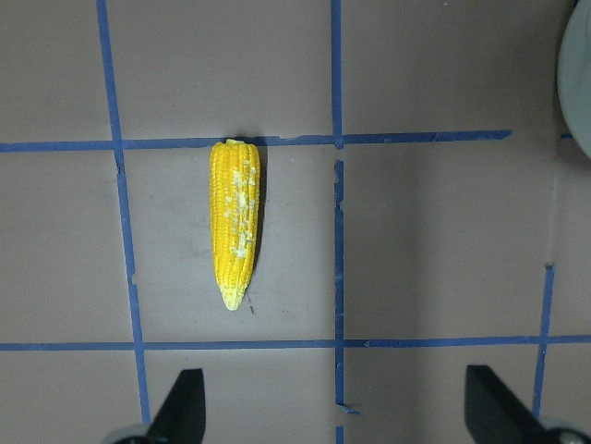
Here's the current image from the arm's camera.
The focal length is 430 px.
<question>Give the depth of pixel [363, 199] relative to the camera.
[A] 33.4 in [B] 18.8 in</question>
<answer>[B]</answer>
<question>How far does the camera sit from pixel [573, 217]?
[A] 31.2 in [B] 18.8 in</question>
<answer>[B]</answer>
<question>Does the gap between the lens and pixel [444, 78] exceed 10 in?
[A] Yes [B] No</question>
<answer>[A]</answer>
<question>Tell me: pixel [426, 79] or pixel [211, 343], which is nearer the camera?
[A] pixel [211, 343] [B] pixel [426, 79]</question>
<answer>[B]</answer>
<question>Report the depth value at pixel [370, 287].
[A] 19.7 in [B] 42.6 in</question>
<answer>[A]</answer>
